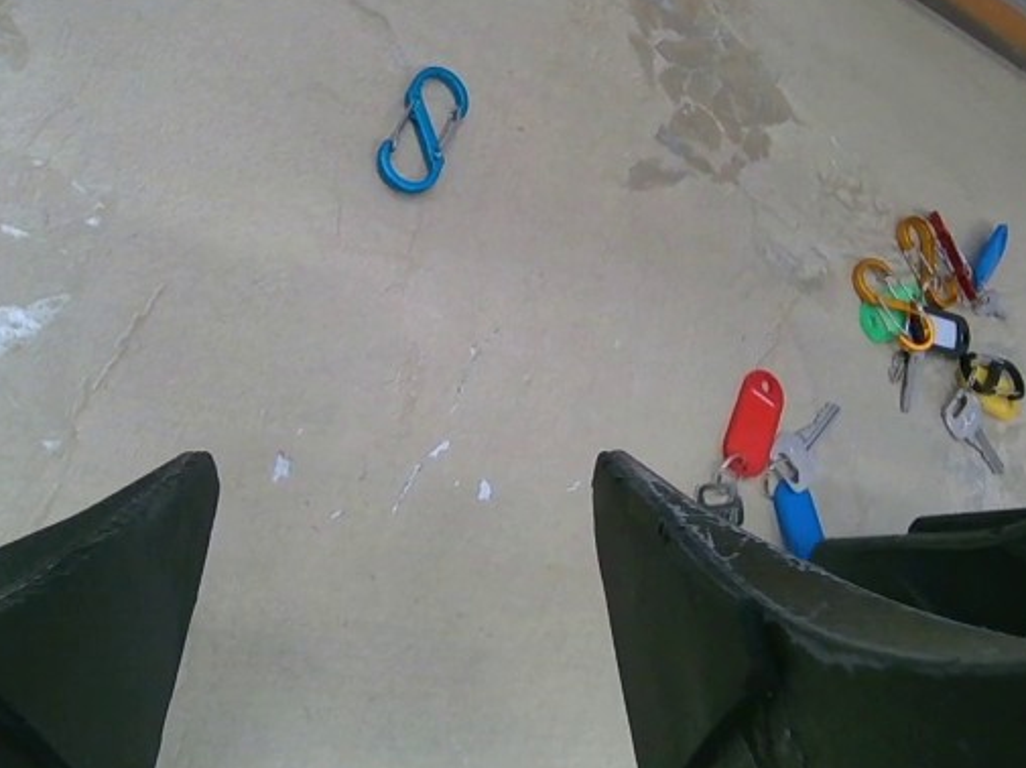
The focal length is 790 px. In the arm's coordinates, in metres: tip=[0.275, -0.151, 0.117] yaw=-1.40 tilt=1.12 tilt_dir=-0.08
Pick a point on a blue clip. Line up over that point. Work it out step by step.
Blue clip: pixel (417, 112)
Going straight down, the gripper lands at: (262, 490)
Error right in the image ≈ 0.046 m
Error up in the image ≈ 0.130 m
Image right, in the arm's axes = (cos(yaw), sin(yaw)) = (cos(-1.40), sin(-1.40)) = (0.170, -0.985)
Image up, in the arm's axes = (-sin(yaw), cos(yaw)) = (0.985, 0.170)
Move = error right × image right + error up × image up = 0.046 × (0.170, -0.985) + 0.130 × (0.985, 0.170) = (0.136, -0.023) m
New position = tip + move = (0.275, -0.151) + (0.136, -0.023) = (0.411, -0.174) m
Length of the move = √(0.136² + (-0.023)²) = 0.138 m
Lined up before the move (within 0.02 m)? 0.138 ≥ 0.02, so no
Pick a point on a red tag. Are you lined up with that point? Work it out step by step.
Red tag: pixel (758, 407)
Going straight down, the gripper lands at: (262, 490)
Error right in the image ≈ 0.206 m
Error up in the image ≈ 0.036 m
Image right, in the arm's axes = (cos(yaw), sin(yaw)) = (cos(-1.40), sin(-1.40)) = (0.170, -0.985)
Image up, in the arm's axes = (-sin(yaw), cos(yaw)) = (0.985, 0.170)
Move = error right × image right + error up × image up = 0.206 × (0.170, -0.985) + 0.036 × (0.985, 0.170) = (0.070, -0.197) m
New position = tip + move = (0.275, -0.151) + (0.070, -0.197) = (0.345, -0.348) m
Length of the move = √(0.070² + (-0.197)²) = 0.209 m
Lined up (within 0.02 m)? 0.209 ≥ 0.02, so no
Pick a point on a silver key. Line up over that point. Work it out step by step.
Silver key: pixel (962, 413)
Going straight down, the gripper lands at: (262, 490)
Error right in the image ≈ 0.352 m
Error up in the image ≈ 0.042 m
Image right, in the arm's axes = (cos(yaw), sin(yaw)) = (cos(-1.40), sin(-1.40)) = (0.170, -0.985)
Image up, in the arm's axes = (-sin(yaw), cos(yaw)) = (0.985, 0.170)
Move = error right × image right + error up × image up = 0.352 × (0.170, -0.985) + 0.042 × (0.985, 0.170) = (0.101, -0.340) m
New position = tip + move = (0.275, -0.151) + (0.101, -0.340) = (0.376, -0.491) m
Length of the move = √(0.101² + (-0.340)²) = 0.355 m
Lined up before the move (within 0.02 m)? 0.355 ≥ 0.02, so no
